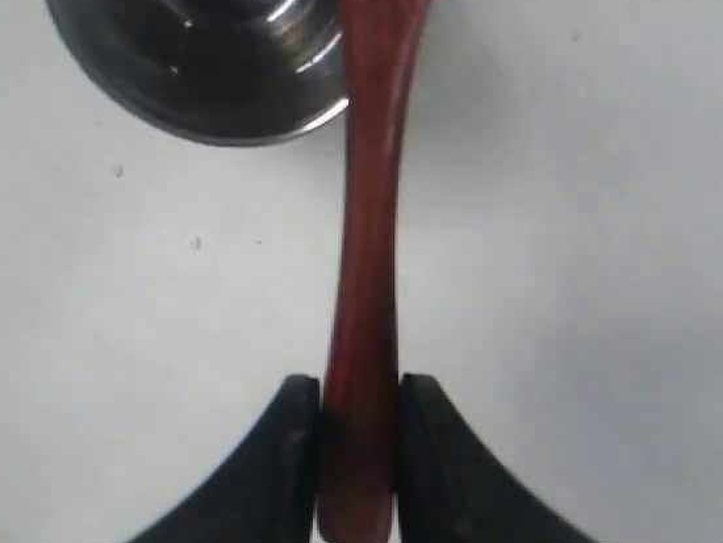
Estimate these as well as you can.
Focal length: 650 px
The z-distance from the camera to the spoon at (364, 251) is 4.0 inches.
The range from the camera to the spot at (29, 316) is 9.3 inches.
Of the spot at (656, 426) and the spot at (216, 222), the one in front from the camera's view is the spot at (216, 222).
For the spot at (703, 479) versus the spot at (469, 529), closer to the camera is the spot at (469, 529).
